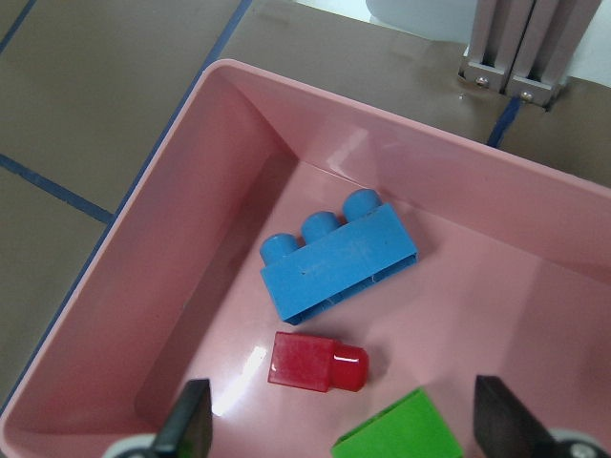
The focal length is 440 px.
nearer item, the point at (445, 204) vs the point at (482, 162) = The point at (482, 162)
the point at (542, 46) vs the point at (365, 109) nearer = The point at (365, 109)
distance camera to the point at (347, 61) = 14 inches
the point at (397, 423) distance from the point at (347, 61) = 11 inches
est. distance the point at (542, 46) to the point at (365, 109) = 5 inches
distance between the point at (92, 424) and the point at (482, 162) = 11 inches
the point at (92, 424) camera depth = 11 inches
